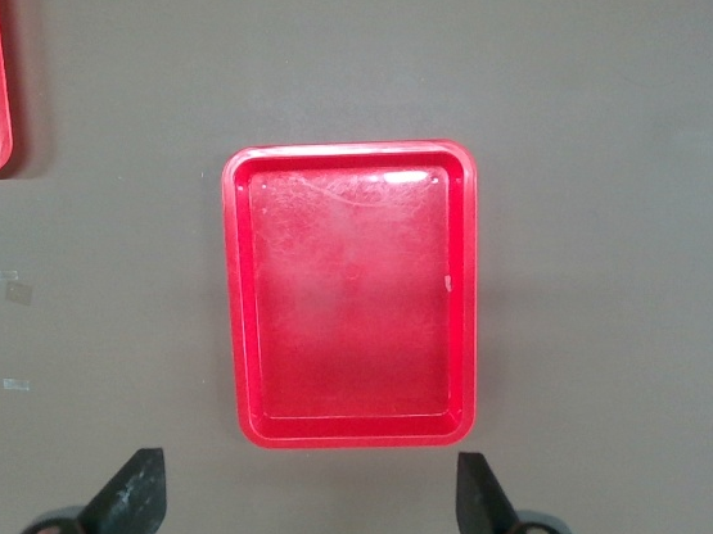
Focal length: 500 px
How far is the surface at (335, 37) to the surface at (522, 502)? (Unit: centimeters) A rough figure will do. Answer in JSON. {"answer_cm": 57}
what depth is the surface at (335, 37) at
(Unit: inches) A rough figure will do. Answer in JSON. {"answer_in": 21}
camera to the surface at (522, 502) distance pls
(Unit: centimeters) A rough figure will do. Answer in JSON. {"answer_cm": 59}
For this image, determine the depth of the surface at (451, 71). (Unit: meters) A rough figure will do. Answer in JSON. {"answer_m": 0.53}
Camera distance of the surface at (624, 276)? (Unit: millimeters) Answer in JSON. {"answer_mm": 555}
